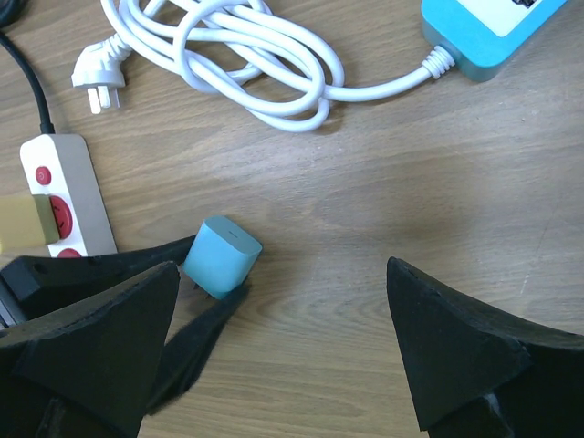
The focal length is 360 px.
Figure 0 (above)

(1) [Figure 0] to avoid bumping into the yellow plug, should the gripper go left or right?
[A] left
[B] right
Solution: [B] right
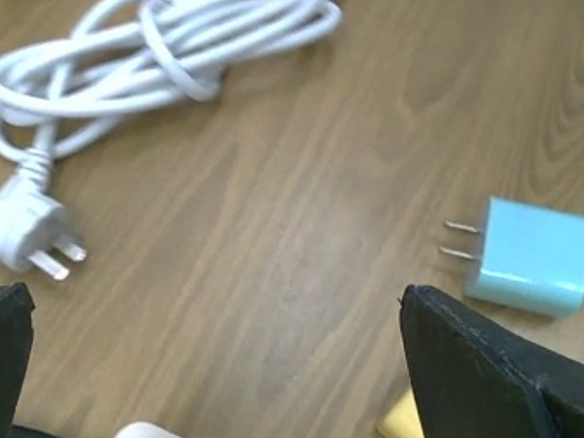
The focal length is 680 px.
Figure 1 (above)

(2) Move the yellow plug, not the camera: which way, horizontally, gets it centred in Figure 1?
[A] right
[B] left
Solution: [B] left
